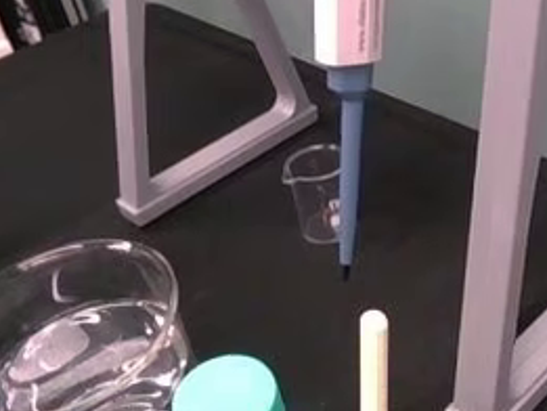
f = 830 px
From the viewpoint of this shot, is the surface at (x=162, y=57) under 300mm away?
no

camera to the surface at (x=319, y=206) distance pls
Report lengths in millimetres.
The distance between the lens and the surface at (x=319, y=206) is 492mm.

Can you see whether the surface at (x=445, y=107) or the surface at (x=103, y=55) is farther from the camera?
Seen from the camera, of the surface at (x=445, y=107) and the surface at (x=103, y=55) the further one is the surface at (x=445, y=107).

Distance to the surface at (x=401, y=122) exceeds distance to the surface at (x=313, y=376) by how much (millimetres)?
The depth gap between the surface at (x=313, y=376) and the farther surface at (x=401, y=122) is 176mm.

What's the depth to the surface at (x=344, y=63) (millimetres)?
In camera coordinates, the surface at (x=344, y=63) has a depth of 330mm.

